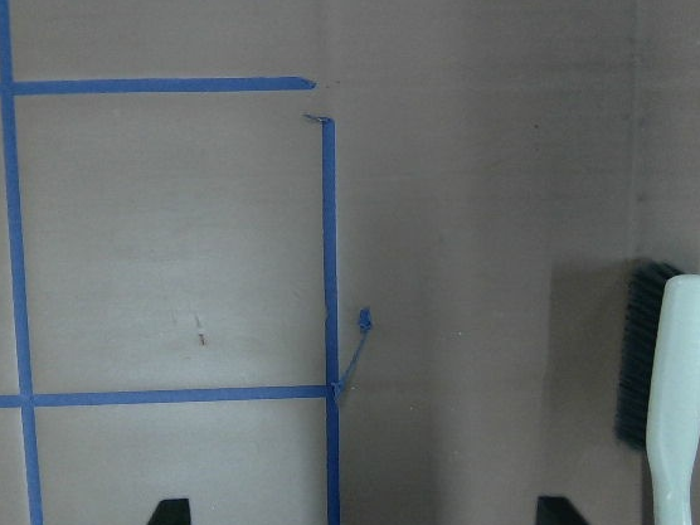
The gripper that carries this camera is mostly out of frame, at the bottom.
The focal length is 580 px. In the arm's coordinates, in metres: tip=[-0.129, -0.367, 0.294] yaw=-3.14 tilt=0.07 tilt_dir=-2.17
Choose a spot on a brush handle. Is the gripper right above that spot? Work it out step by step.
Brush handle: pixel (690, 293)
Going straight down, the gripper lands at: (326, 354)
Error right in the image ≈ 0.253 m
Error up in the image ≈ 0.046 m
Image right, in the arm's axes = (cos(yaw), sin(yaw)) = (cos(-3.14), sin(-3.14)) = (-1.000, -0.002)
Image up, in the arm's axes = (-sin(yaw), cos(yaw)) = (0.002, -1.000)
Move = error right * image right + error up * image up = 0.253 * (-1.000, -0.002) + 0.046 * (0.002, -1.000) = (-0.253, -0.047) m
Target = tip + move = (-0.129, -0.367) + (-0.253, -0.047) = (-0.382, -0.414) m
Distance to move = sqrt((-0.253)^2 + (-0.047)^2) = 0.257 m
Lined up (within 0.02 m)? 0.257 >= 0.02, so no
